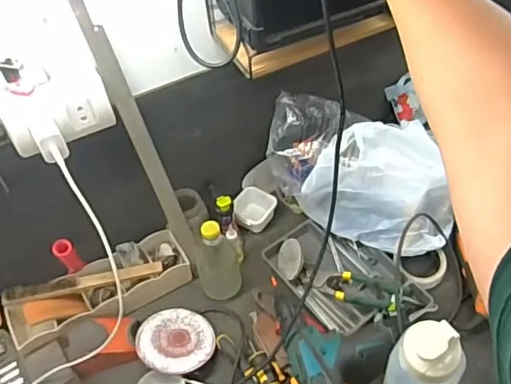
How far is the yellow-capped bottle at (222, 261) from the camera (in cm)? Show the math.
Endpoints: (210, 220), (224, 300)
Physical size ≈ 13.5 cm
Apparent size = √((224 - 210)² + (300 - 220)²) = 81 px
Focal length ≈ 520 px
Depth = focal length × physical size / apparent size = 520 × 13.5 / 81 = 86.7 cm
